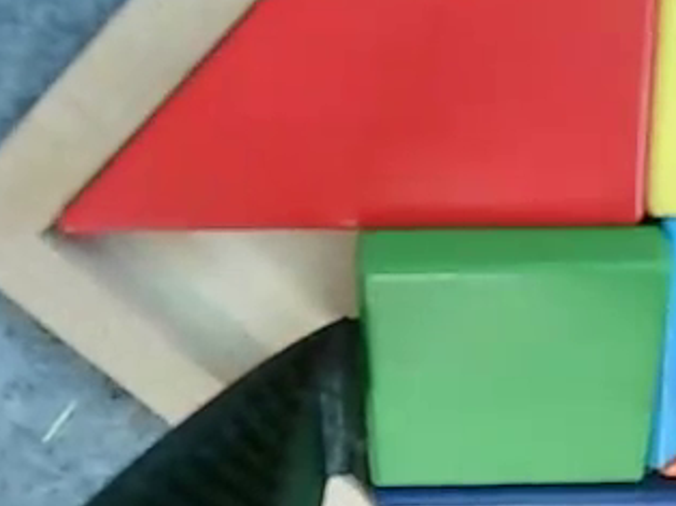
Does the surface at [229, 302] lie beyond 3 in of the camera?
Yes.
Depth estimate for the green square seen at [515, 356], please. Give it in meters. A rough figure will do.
It's roughly 0.11 m from the lens.
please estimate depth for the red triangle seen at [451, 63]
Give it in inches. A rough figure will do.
Close to 4 in.
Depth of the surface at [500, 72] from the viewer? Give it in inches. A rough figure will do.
I'd estimate 4 in.
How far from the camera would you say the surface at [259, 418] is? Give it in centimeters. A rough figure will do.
Around 10 cm.
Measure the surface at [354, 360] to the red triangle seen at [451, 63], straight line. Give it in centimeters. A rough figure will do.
About 4 cm.
